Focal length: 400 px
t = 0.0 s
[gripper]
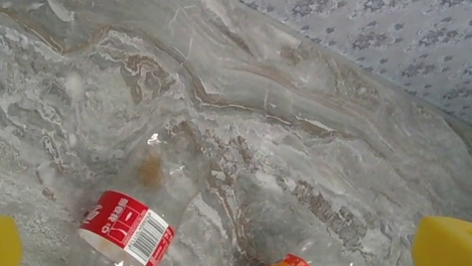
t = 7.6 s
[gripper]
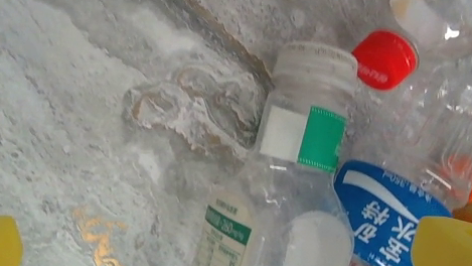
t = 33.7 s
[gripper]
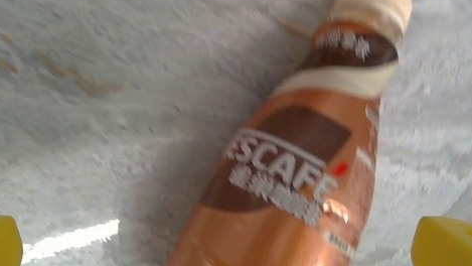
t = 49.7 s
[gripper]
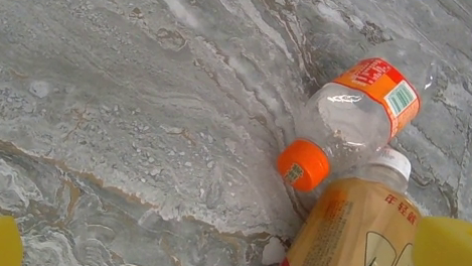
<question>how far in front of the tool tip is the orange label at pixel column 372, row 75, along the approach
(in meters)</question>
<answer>0.194</answer>
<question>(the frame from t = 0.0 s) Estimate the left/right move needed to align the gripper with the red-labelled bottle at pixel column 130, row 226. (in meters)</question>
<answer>left 0.056</answer>
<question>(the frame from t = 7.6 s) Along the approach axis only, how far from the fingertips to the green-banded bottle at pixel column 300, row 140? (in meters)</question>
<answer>0.082</answer>
